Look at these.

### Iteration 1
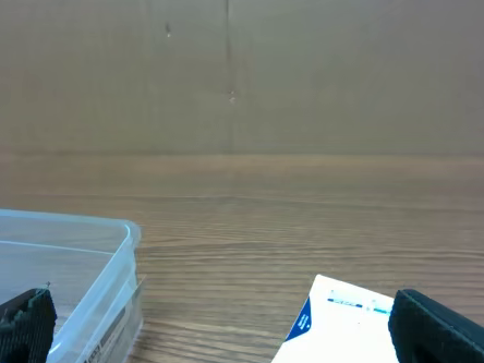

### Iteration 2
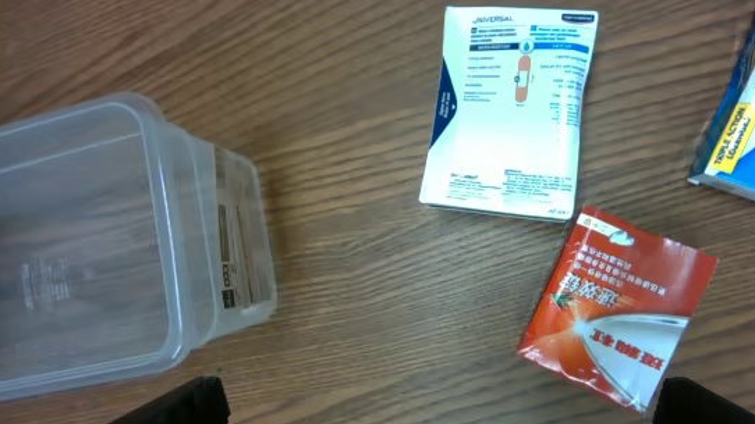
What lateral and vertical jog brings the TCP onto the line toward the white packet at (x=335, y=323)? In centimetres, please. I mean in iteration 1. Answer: right: 8.7 centimeters; down: 13.5 centimeters
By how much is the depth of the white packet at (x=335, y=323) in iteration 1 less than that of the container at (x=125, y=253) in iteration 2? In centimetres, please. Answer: 6.8 centimeters
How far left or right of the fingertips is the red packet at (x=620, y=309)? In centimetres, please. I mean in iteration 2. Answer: right: 9.4 centimeters
